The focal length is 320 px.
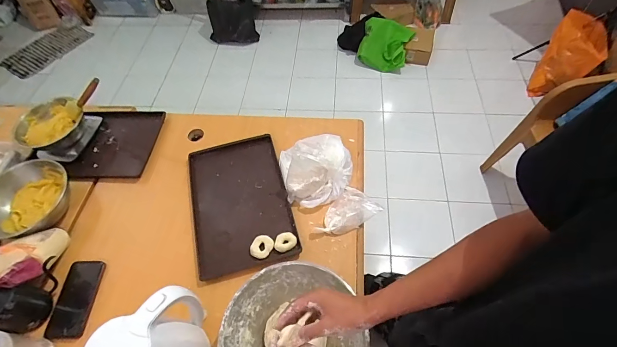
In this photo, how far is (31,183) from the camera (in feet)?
2.778

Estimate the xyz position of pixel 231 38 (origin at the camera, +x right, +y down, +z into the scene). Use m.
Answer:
(-0.565, -0.988, 2.334)

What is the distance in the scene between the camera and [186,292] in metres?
0.557

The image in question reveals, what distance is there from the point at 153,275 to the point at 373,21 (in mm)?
1960

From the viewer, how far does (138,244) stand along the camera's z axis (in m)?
0.790

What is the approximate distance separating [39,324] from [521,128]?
5.403ft

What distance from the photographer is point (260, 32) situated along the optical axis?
7.777 ft

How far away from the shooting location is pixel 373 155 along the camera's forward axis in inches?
70.51

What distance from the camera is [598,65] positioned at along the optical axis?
1.700 metres

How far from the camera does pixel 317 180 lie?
779 millimetres

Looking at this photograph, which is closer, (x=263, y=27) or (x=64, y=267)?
(x=64, y=267)

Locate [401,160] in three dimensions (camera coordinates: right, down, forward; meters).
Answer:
(0.516, -0.073, 1.764)

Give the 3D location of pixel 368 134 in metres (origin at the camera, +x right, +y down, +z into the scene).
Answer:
(0.368, -0.239, 1.943)

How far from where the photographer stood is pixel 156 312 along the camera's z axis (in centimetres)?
49.9

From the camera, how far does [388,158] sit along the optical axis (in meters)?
1.781

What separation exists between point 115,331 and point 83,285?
1.299ft

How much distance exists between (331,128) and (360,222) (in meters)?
0.301

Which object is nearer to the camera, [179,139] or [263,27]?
[179,139]

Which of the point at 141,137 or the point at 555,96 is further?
the point at 555,96

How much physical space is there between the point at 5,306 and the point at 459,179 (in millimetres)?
1884

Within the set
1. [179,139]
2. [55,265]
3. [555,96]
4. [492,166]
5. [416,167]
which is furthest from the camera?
[416,167]

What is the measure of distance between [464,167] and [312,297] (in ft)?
5.110

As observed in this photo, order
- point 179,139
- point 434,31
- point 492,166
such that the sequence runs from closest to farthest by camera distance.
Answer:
point 179,139 < point 492,166 < point 434,31
